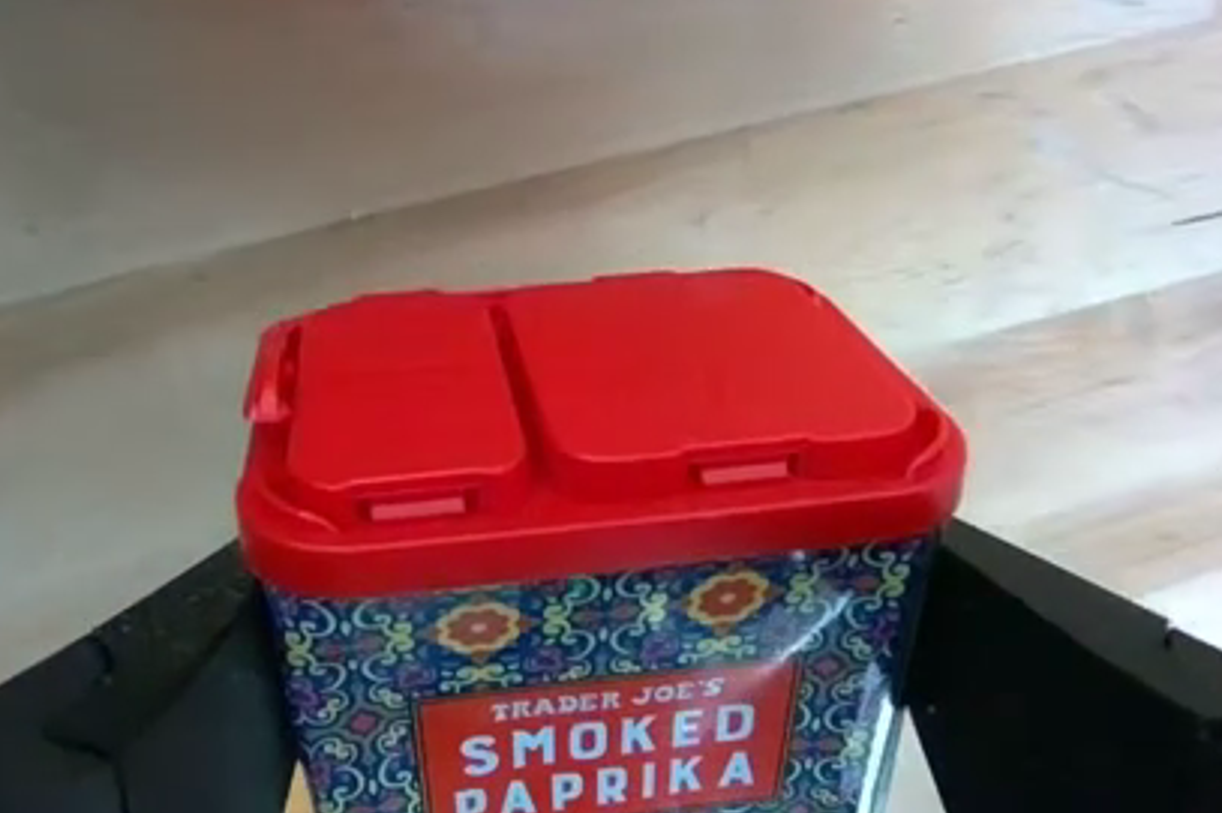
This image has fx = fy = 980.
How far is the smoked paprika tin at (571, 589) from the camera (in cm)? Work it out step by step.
Real size ≈ 5.7 cm
Endpoints: (265, 589), (923, 589)
Size in pixels = 923 − 265 = 658 px
Depth = focal length × real size / size in pixels = 980 × 5.7 / 658 = 8.5 cm
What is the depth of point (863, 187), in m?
0.153
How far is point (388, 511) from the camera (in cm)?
7.9
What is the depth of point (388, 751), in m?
0.087
